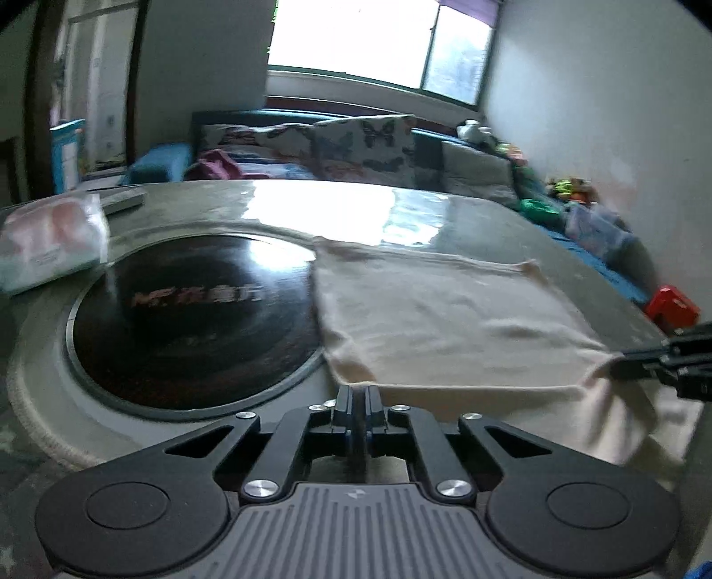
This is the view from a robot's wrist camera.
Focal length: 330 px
### So which is further, the point at [321, 62] or the point at [89, 257]?
point at [321, 62]

### distance camera the point at [367, 48]
Use centimeters. A rough figure will do. Just the number.
209

### In this picture, how far from the camera is the point at [248, 168]? Use centimeters. A rough figure will do. Just the number.
140

